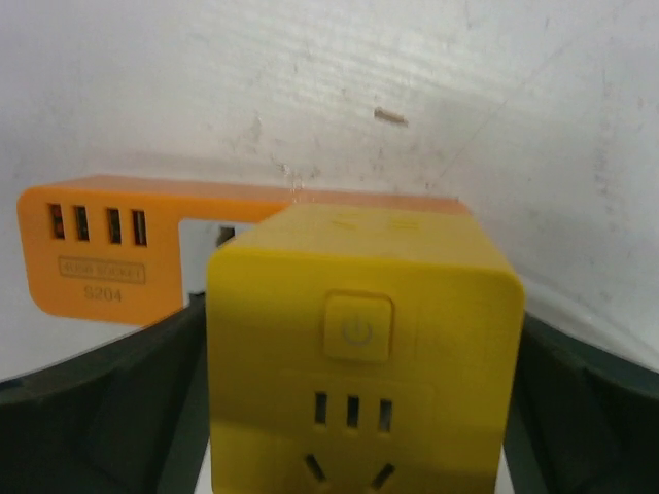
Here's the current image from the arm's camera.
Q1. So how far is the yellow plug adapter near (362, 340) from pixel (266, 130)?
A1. 10.9 centimetres

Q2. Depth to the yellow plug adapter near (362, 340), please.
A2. 8.3 centimetres

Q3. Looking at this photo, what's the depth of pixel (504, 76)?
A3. 14.6 centimetres

